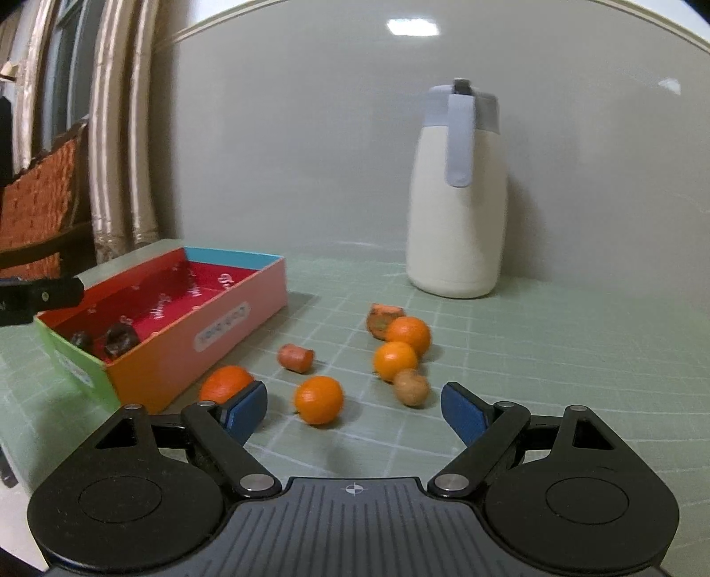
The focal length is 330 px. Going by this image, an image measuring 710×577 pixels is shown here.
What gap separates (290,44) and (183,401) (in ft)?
2.05

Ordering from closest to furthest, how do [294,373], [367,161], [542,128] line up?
1. [294,373]
2. [542,128]
3. [367,161]

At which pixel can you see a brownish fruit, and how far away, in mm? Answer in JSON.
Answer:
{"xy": [381, 318], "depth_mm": 300}

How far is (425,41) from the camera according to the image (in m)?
0.40

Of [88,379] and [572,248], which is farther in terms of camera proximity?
[572,248]

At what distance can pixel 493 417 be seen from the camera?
9.3cm

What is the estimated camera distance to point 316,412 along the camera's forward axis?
200 mm

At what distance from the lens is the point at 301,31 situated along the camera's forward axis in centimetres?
45.5

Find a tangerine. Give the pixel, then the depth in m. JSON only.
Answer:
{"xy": [320, 400], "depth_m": 0.202}

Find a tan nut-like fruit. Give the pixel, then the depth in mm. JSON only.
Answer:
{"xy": [410, 388], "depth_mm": 217}

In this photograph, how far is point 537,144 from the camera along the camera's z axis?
0.41 metres

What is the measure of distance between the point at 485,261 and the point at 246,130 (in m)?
0.52

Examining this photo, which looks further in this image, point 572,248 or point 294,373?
point 572,248

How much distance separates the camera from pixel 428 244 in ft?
1.27

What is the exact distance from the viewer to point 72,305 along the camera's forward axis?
0.15 meters

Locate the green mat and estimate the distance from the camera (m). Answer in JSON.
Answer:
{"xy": [555, 355], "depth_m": 0.279}

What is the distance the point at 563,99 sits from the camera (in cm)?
35.7

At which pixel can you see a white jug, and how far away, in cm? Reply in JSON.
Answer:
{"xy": [456, 200], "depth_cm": 34.5}

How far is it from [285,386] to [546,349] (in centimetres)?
25.2

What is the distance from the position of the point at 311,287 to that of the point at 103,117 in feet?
2.26

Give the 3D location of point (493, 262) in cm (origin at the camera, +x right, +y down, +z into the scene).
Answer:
(17.9, -5.8, 38.6)

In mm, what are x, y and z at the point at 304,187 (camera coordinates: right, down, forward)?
(-87, -223, 580)
